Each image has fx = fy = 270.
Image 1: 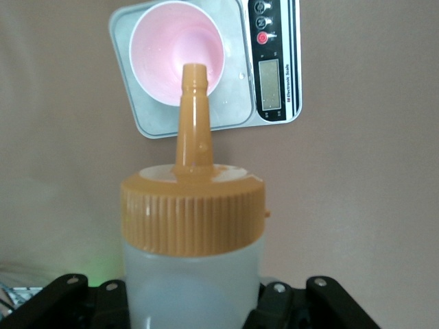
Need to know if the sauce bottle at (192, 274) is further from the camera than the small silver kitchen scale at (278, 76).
No.

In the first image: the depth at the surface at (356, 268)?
405 mm.

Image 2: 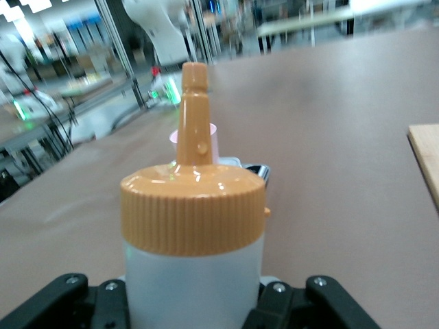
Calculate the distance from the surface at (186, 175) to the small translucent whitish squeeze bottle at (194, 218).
19 mm.

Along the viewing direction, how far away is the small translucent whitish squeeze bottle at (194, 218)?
81 mm.

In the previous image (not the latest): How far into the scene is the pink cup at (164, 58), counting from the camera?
263 mm.

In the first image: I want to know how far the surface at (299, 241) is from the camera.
399 mm.

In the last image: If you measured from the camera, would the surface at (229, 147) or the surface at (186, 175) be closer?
The surface at (186, 175).

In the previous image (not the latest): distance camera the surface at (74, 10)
314 mm.

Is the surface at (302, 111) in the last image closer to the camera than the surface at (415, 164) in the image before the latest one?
No.

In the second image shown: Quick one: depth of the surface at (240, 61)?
1409 mm.

